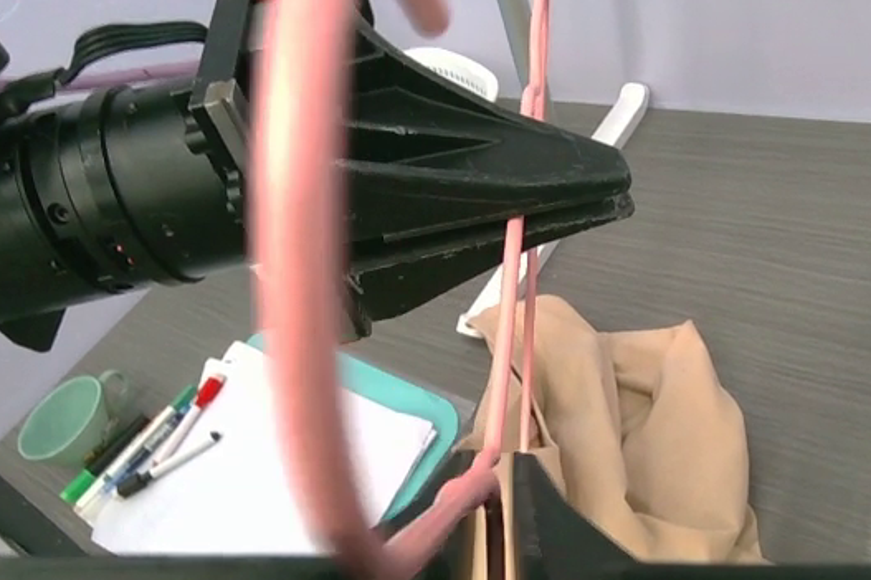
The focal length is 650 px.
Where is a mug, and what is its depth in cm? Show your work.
Location: (58, 423)
Edges: (34, 462), (116, 371)
Span in the image = sqrt((116 - 34)**2 + (462 - 371)**2) = 122 px
Actual span ~ 11.4 cm
Distance = focal length * actual span / span in the image = 650 * 11.4 / 122 = 60.7 cm
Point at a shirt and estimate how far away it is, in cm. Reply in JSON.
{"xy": [666, 420], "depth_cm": 44.4}
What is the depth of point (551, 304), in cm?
54.3
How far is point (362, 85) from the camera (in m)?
0.189
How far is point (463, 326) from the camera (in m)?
0.584
